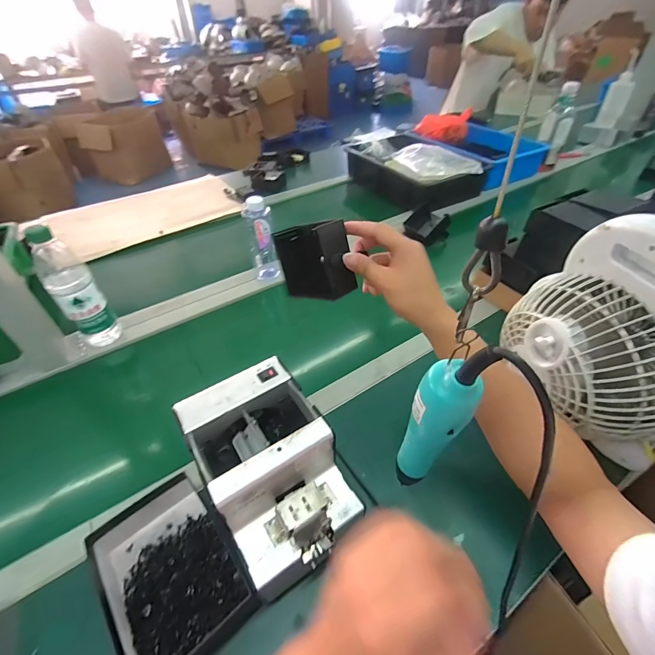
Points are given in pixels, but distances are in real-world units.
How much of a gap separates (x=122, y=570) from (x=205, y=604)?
0.110 meters

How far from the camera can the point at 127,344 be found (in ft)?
2.222

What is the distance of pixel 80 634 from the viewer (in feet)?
1.152

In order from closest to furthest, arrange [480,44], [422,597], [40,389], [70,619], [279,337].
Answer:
[422,597] → [70,619] → [40,389] → [279,337] → [480,44]

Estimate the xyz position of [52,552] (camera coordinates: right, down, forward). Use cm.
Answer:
(-31.2, 25.5, 39.6)

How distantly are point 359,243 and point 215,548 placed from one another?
37.8 cm

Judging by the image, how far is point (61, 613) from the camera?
1.195 ft

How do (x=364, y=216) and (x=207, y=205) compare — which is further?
(x=364, y=216)

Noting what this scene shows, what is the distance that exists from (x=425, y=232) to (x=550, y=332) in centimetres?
52.9

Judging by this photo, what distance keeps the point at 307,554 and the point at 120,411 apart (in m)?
0.584

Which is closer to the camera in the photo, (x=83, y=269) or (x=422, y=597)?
(x=422, y=597)

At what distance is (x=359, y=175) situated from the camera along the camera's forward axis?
3.897 ft

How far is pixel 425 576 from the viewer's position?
0.197 meters

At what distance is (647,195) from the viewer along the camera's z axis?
752mm

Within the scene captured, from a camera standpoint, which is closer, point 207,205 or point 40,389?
point 40,389

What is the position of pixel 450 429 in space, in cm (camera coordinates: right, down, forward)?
(8.7, 7.2, 24.7)

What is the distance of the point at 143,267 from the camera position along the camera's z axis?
1032 mm

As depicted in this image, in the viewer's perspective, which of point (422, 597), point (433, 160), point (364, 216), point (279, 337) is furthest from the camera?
point (364, 216)

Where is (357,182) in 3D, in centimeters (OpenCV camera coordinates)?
(10.5, -50.5, 121.2)

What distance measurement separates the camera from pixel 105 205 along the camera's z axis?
1036 mm

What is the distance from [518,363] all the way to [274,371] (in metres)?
0.272

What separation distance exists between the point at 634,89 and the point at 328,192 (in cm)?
116.5

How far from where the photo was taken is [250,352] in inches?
34.04
